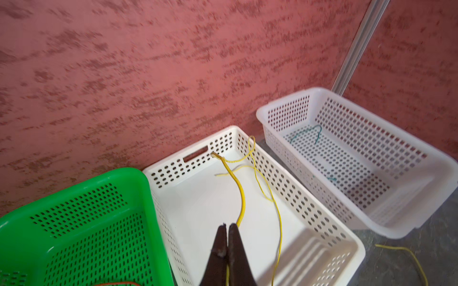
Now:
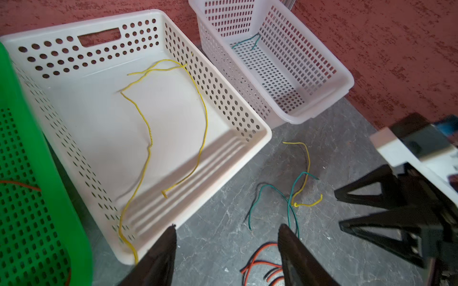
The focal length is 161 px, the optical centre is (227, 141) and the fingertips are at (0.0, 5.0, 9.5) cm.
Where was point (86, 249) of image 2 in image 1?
out of view
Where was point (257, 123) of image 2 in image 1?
[341, 232]
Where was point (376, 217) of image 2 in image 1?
out of view
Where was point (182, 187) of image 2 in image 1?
out of view
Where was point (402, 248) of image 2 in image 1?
out of view
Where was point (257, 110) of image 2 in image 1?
[335, 212]
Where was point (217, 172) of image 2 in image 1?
[301, 284]
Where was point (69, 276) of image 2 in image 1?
out of view
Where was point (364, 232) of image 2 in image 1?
out of view
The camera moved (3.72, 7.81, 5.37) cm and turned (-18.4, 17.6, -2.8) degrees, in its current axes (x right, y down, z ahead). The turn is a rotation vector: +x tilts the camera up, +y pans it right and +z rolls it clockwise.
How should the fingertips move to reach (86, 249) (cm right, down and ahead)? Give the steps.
Same point in image 1: out of view, so can't triangulate
Depth by eye ≈ 14.2 cm
Right of the camera ≈ -12.5 cm
Down from the camera ≈ 8.9 cm
Offset = (right, down, depth) - fingertips = (-12.5, 8.9, 14.2) - (0.0, 5.0, 9.5) = (-12.5, 3.9, 4.7) cm
Would the fingertips close on that exact spot? no
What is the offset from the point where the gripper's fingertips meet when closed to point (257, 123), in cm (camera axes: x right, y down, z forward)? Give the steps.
Same point in image 1: (341, 232)
Lens distortion: small, but non-square pixels can throw off triangulation
Depth by eye ≈ 28.6 cm
Right of the camera ≈ 5.3 cm
Down from the camera ≈ -3.0 cm
Offset = (right, down, depth) - fingertips = (5.3, -3.0, 28.6) - (0.0, 5.0, 9.5) = (5.3, -8.0, 19.1) cm
Would the fingertips close on that exact spot? no
